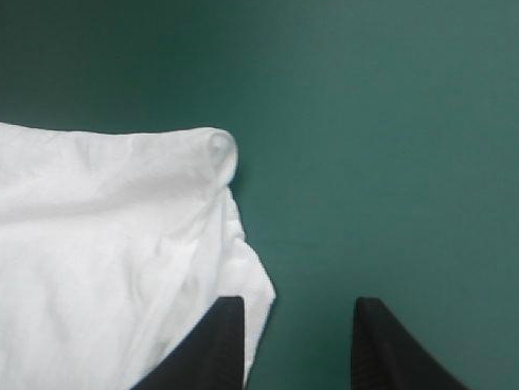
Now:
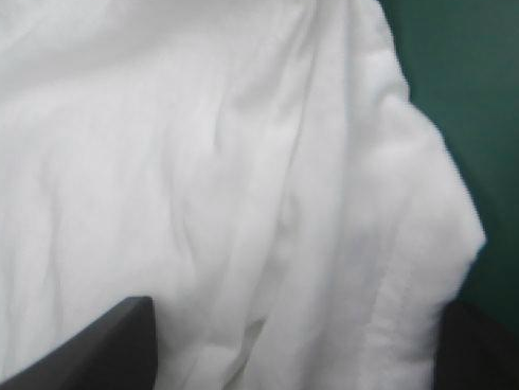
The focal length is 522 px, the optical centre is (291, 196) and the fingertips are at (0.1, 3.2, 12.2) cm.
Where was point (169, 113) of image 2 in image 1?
[128, 241]
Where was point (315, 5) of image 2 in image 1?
[211, 201]
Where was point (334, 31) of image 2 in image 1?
[217, 211]
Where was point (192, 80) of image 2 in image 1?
[145, 228]
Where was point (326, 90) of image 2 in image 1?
[212, 233]
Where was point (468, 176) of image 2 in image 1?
[270, 274]
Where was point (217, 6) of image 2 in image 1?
[162, 196]
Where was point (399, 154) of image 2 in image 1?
[243, 264]
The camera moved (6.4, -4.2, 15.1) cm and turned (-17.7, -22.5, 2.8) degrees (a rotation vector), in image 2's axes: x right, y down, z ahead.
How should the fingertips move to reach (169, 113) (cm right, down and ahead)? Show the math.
In image 1: (128, 241)
Lens distortion: small
Corrected for the turn = (128, 241) rotated by (17.7, 22.5, -2.8) degrees = (337, 80)
Parallax in x = 337 - 169 = 168 px
Pixels from centre = 337 - 291 = 46 px
Depth = (focal length * move right - pixels from centre * move ahead) / parallax = (522 * 6.4 - 46 * 15.1) / 168 = (3340.8 - 694.6) / 168 = 2646.2 / 168 = 15.8 cm
Right of the camera = (x - centre x) * depth / focal length = (169 - 291) * 15.8 / 522 = -3.7 cm
Down from the camera = (y - centre y) * depth / focal length = (113 - 196) * 15.8 / 522 = -2.5 cm
From the fingertips = (right, down, depth) - fingertips = (-3.7, -2.5, 15.8) - (0.1, 3.2, 12.2) = (-3.8, -5.7, 3.6) cm
Would the fingertips close on that exact spot? no
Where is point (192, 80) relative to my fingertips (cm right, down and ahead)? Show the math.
In image 1: (145, 228)
Lens distortion: small
Corrected for the turn = (145, 228) rotated by (17.7, 22.5, -2.8) degrees = (352, 66)
Parallax in x = 352 - 192 = 160 px
Pixels from centre = 352 - 291 = 61 px
Depth = (focal length * move right - pixels from centre * move ahead) / parallax = (522 * 6.4 - 61 * 15.1) / 160 = (3340.8 - 921.1) / 160 = 2419.7 / 160 = 15.1 cm
Right of the camera = (x - centre x) * depth / focal length = (192 - 291) * 15.1 / 522 = -2.9 cm
Down from the camera = (y - centre y) * depth / focal length = (80 - 196) * 15.1 / 522 = -3.4 cm
From the fingertips = (right, down, depth) - fingertips = (-2.9, -3.4, 15.1) - (0.1, 3.2, 12.2) = (-3.0, -6.6, 2.9) cm
Would the fingertips close on that exact spot? no
